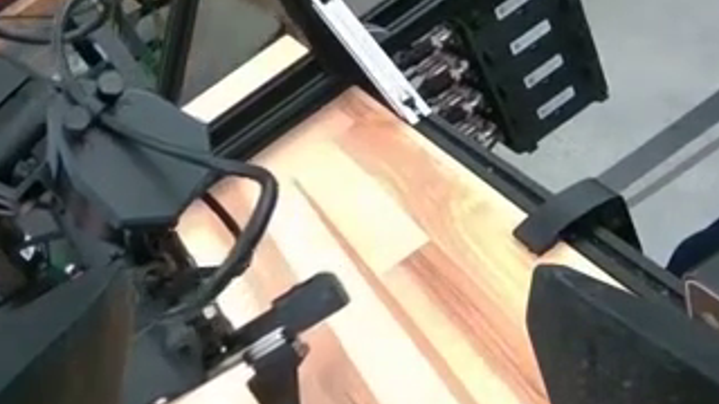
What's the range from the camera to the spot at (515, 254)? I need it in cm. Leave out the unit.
45.1
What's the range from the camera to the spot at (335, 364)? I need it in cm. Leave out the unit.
45.0
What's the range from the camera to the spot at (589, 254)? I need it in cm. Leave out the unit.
42.7
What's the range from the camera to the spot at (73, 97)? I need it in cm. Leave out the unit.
31.2
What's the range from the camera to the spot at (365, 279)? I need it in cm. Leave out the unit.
49.3
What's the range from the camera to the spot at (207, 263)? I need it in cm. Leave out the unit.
58.4
